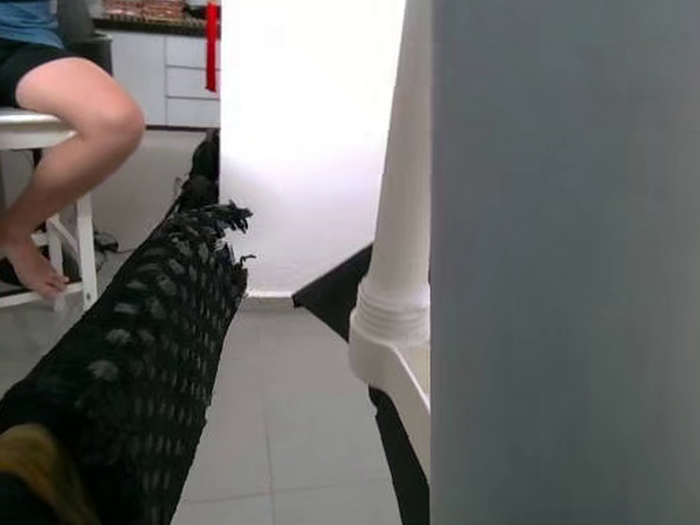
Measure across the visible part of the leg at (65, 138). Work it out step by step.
Physical size ≈ 45.9 cm
Edges: (6, 254), (100, 70)
Apparent size = √((100 − 6)² + (254 − 70)²) = 207 px
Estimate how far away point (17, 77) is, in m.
1.108
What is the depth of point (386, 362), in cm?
38.4
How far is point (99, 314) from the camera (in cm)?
6.3
